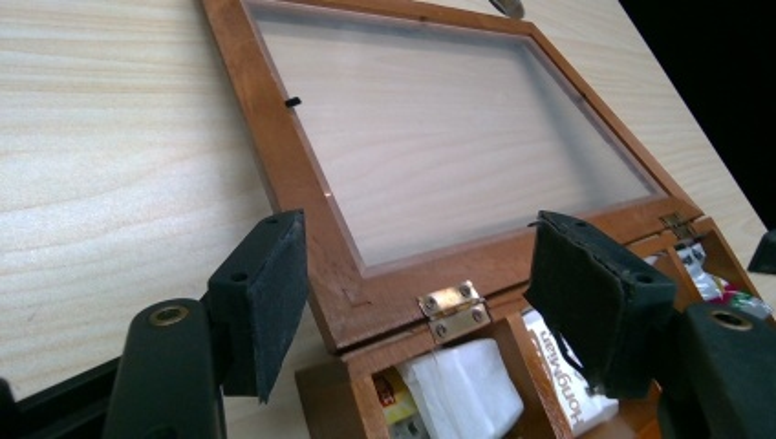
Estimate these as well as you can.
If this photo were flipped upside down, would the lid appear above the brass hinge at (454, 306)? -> no
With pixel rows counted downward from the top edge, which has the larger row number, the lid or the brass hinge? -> the brass hinge
